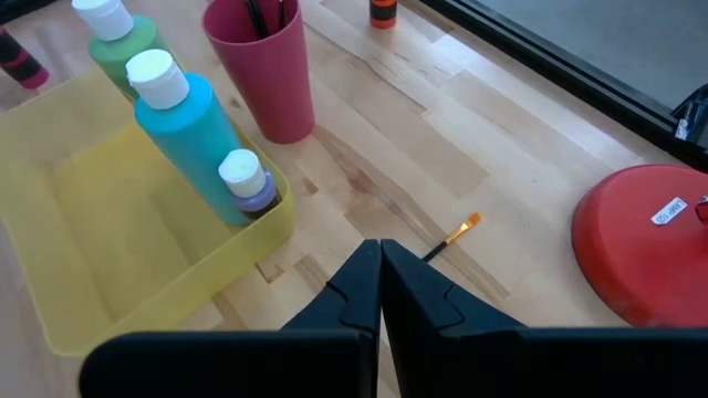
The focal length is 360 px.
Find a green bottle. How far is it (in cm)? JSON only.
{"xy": [126, 34], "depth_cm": 24.6}
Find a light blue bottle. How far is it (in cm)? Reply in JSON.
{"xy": [180, 115], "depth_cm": 21.0}
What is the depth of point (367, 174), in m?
0.35
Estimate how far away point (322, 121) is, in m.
0.38
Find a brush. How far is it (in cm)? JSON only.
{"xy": [476, 217], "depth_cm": 31.5}
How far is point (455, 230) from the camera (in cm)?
31.2
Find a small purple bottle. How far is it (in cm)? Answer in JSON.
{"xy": [249, 181], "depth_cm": 23.2}
